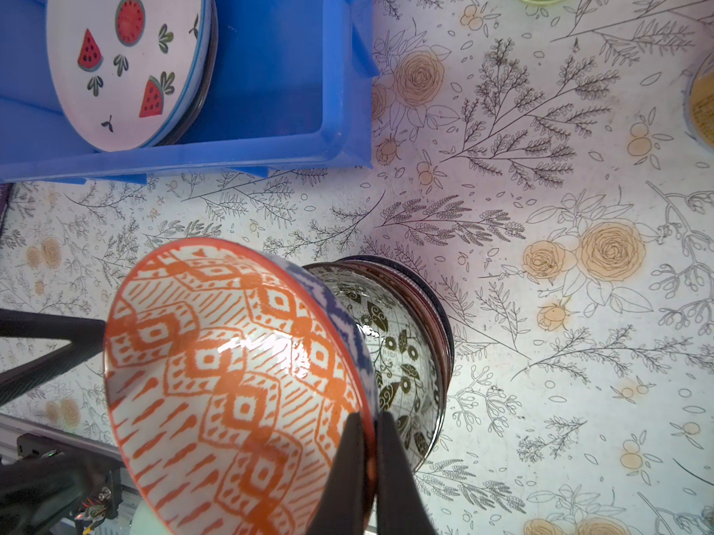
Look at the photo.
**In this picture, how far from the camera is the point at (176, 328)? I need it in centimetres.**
13.8

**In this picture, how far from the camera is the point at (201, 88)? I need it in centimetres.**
26.0

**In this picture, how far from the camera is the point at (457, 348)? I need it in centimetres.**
24.1

